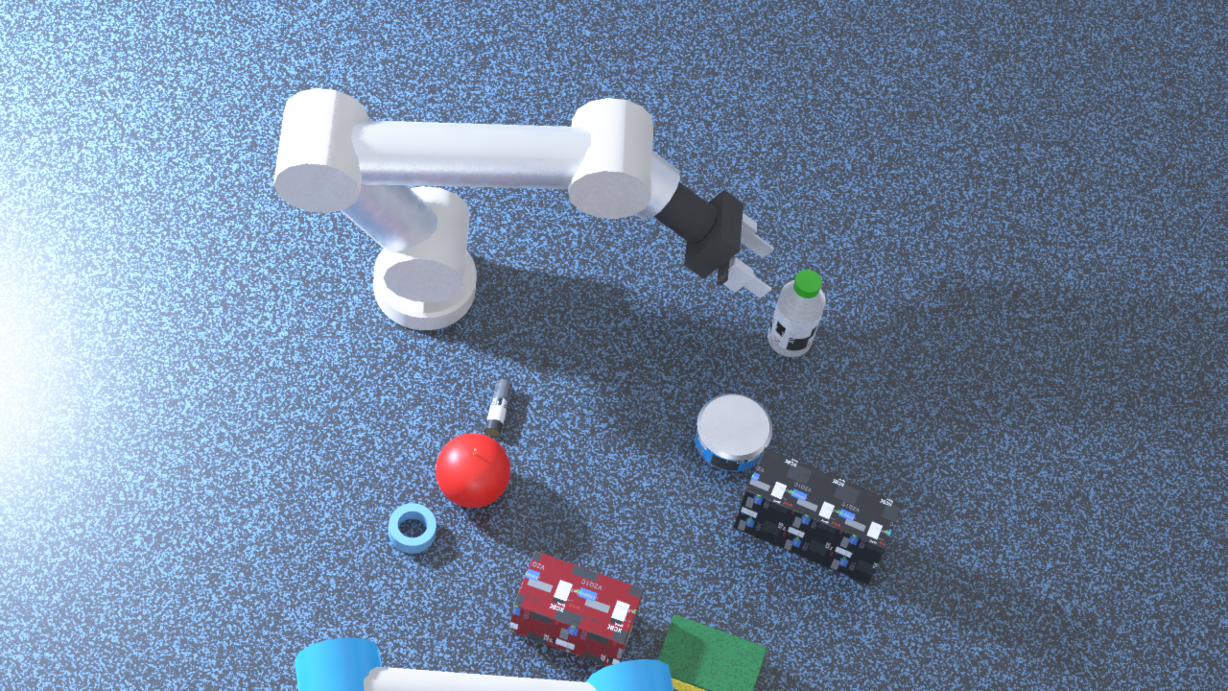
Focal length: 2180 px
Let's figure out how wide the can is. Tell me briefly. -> Close to 8 cm.
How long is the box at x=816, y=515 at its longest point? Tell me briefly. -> Somewhere around 16 cm.
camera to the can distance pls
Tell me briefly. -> The can sits about 242 cm away.
